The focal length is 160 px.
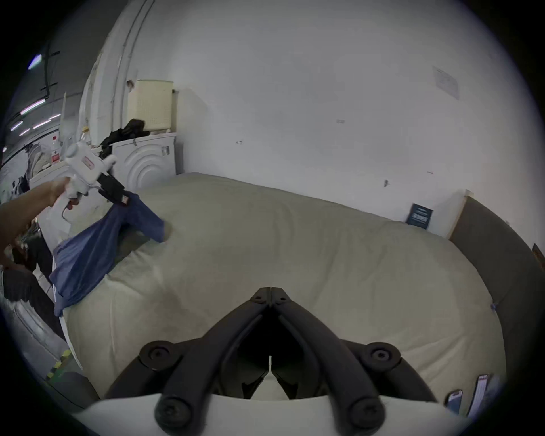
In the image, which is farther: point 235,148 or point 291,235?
point 235,148

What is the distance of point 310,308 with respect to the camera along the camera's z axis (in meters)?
0.299

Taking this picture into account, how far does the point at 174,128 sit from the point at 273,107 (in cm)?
99.9

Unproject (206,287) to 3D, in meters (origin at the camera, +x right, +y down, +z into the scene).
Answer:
(-0.147, 0.154, 0.320)

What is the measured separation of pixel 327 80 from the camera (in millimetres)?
648

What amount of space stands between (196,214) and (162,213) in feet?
0.522

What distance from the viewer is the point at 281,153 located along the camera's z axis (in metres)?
0.942

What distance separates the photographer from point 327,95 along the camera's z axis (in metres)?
0.692

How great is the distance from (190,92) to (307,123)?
1.047 metres

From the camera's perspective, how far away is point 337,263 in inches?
16.76

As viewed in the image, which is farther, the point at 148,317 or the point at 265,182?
the point at 265,182

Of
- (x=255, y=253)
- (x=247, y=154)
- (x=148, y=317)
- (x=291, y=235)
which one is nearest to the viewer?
(x=148, y=317)

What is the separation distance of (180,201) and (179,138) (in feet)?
3.041

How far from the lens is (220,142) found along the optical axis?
1066 millimetres

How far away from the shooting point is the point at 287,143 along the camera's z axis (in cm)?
90.1

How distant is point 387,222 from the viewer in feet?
2.324

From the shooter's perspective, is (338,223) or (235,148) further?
(235,148)

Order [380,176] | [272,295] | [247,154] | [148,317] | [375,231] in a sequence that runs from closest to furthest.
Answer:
[272,295]
[148,317]
[375,231]
[380,176]
[247,154]

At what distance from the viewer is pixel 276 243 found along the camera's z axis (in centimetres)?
48.7

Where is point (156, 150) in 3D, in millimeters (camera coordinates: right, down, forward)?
(-884, -515, 953)

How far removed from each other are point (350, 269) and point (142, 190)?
1.142m

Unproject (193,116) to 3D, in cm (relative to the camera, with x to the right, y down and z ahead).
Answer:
(-65.4, -84.5, 105.7)

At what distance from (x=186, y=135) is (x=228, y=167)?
548mm
